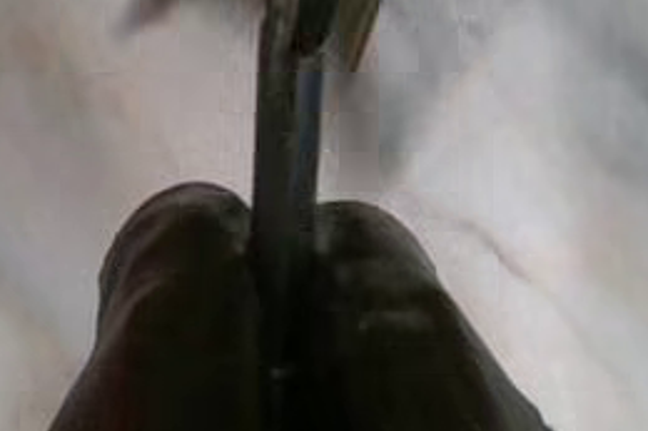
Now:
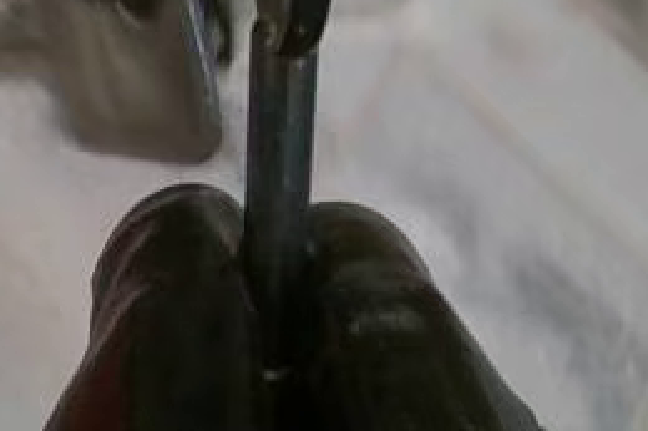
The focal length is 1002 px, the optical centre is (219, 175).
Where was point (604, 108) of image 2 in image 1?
out of view
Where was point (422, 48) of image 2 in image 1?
out of view
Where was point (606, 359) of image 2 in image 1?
out of view
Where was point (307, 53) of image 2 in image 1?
on the gripper
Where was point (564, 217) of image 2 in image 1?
out of view
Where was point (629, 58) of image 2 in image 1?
out of view
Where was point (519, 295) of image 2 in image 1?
out of view
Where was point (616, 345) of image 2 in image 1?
out of view
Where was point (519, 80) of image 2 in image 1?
out of view
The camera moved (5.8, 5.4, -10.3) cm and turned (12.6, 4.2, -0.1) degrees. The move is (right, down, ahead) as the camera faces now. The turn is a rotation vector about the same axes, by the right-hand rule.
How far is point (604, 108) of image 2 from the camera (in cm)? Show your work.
Match in image 1: out of view, so can't triangulate
Estimated depth ≈ 79.6 cm
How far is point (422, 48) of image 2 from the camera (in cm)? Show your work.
Match in image 1: out of view, so can't triangulate
Estimated depth ≈ 80.4 cm
